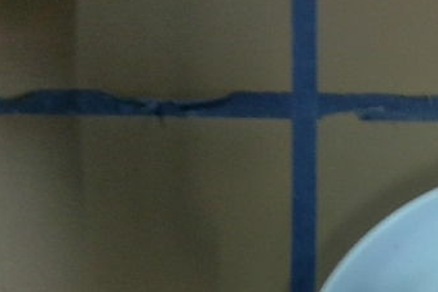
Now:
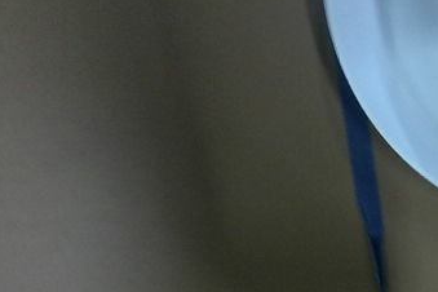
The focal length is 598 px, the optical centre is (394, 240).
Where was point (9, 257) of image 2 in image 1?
out of view
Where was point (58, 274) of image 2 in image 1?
out of view
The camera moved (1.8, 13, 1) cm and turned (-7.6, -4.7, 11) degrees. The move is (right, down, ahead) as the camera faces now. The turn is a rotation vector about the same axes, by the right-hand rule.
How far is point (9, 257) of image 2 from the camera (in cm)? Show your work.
In image 1: out of view, so can't triangulate
Estimated depth ≈ 29.4 cm
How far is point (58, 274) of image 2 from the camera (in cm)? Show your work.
In image 1: out of view, so can't triangulate
Estimated depth ≈ 29.0 cm
